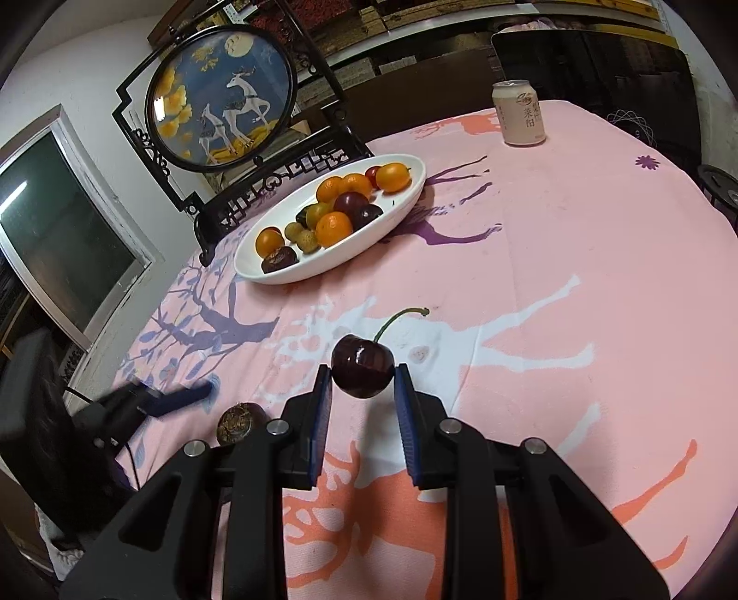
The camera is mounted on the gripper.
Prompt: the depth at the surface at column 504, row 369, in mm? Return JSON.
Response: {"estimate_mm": 137}

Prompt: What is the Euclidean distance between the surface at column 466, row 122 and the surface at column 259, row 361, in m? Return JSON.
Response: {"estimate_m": 0.528}

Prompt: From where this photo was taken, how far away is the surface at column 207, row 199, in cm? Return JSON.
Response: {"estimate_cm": 135.6}

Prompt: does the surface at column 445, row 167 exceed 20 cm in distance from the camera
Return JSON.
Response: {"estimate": true}

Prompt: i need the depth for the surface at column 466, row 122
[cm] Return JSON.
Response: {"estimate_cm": 43.9}

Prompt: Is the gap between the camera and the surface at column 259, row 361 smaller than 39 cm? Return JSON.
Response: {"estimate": true}

